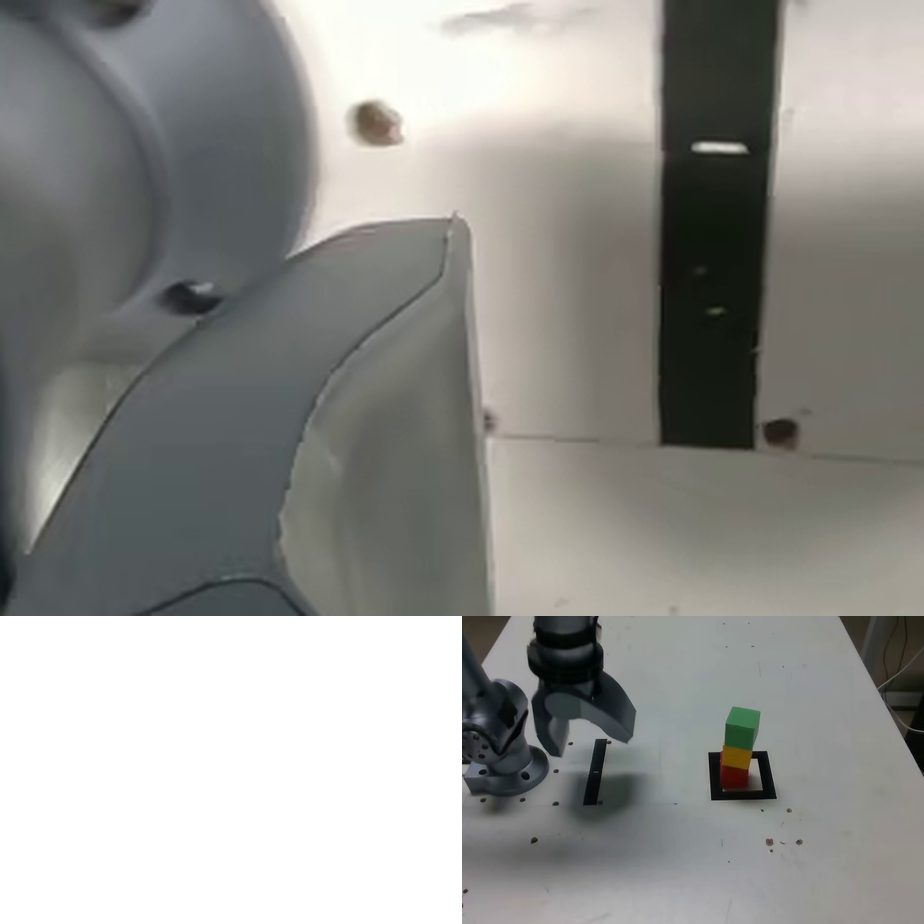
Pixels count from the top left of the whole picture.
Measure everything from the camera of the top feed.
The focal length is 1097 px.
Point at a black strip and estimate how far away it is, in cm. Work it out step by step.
Pixel: (723, 51)
Endpoints: (659, 54), (780, 54)
Apparent size = 780 - 659 = 121 px
Real size ≈ 2.0 cm
Distance = focal length · real size / apparent size = 1097 · 2.0 / 121 = 18.1 cm
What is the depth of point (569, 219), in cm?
20.7
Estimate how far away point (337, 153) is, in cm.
20.9
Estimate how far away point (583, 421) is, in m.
0.233
